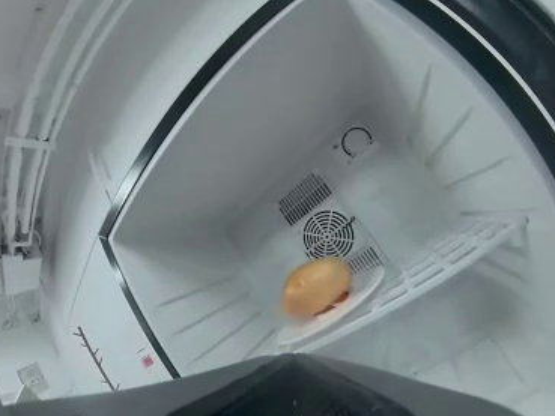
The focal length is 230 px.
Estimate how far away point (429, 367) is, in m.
0.289
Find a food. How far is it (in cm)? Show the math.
Position in the image: (319, 284)
Edges: (282, 304), (350, 270)
Span in the image = √((350 - 282)² + (304 - 270)²) = 76 px
Physical span ≈ 8.8 cm
Depth = focal length × physical span / span in the image = 230 × 8.8 / 76 = 26.6 cm
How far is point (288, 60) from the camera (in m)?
0.175
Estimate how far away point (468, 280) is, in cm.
29.0
